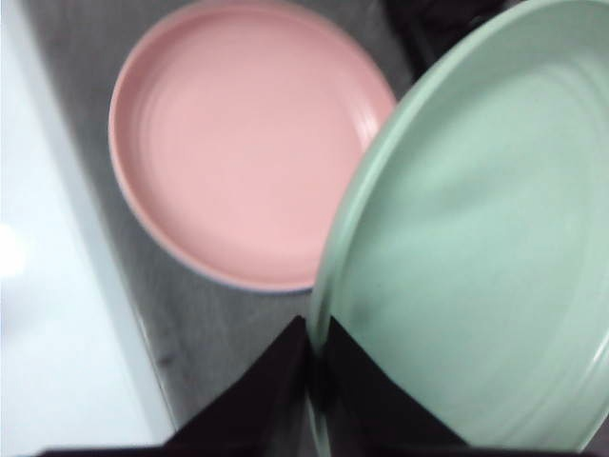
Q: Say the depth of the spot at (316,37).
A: About 32.0 cm.
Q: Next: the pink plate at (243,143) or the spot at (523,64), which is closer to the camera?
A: That would be the spot at (523,64).
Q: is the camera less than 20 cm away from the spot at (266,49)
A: nope
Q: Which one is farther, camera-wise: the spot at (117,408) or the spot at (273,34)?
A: The spot at (273,34) lies farther out.
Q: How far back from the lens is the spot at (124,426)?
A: It's roughly 26.3 cm from the lens.
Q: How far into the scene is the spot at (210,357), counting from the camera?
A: Depth: 28.5 cm.
